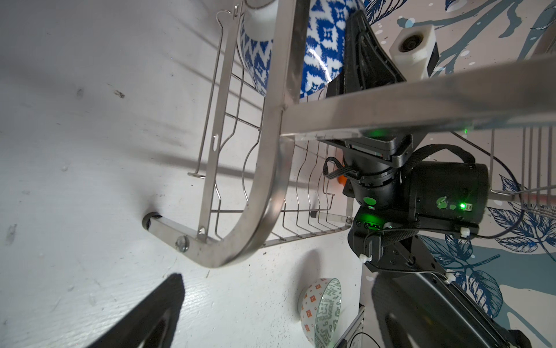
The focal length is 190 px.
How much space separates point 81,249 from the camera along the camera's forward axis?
147mm

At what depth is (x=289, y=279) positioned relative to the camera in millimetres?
363

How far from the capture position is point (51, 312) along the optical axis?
0.14 meters

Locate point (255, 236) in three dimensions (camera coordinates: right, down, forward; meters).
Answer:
(-0.010, 0.028, 0.087)

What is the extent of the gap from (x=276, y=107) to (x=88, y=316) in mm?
207

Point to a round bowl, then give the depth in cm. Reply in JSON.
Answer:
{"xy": [322, 45], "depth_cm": 14.0}

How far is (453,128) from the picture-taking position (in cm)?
5.3

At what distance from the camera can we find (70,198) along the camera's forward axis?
0.463 ft

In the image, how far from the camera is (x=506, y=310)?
555 mm

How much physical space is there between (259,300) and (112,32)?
34.3 cm

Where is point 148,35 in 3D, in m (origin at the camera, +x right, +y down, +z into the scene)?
(-0.115, -0.111, 0.174)

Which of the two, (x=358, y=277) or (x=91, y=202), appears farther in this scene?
(x=358, y=277)

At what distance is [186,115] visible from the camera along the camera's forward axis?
20.3 cm

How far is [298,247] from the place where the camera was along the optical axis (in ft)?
1.26

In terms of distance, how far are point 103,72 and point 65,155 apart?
6.5cm

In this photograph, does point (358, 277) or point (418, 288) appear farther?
point (358, 277)

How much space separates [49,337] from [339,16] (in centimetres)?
29.2

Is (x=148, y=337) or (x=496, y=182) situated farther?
(x=496, y=182)
